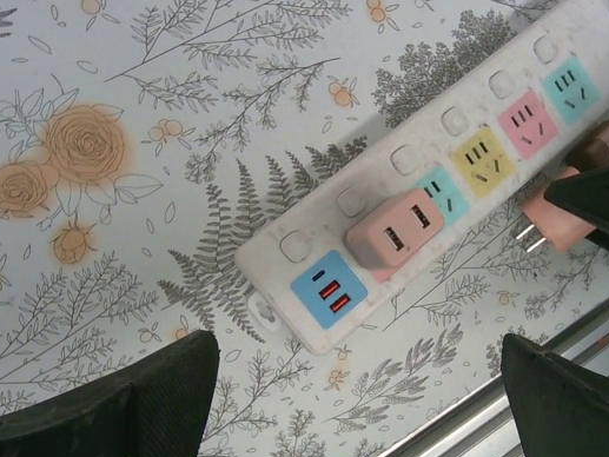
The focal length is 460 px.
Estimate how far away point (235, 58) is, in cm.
27.8
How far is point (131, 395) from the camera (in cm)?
9.5
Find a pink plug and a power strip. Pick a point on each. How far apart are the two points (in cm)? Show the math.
Pink plug: at (561, 229), depth ≈ 30.5 cm
Power strip: at (474, 146), depth ≈ 28.7 cm
Offset across the image ≈ 8.0 cm
Depth offset = 30.5 - 28.7 = 1.8 cm
Total distance = sqrt(offset across the image^2 + depth offset^2) = sqrt(8.0^2 + 1.8^2) = 8.2 cm
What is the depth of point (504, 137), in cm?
29.2
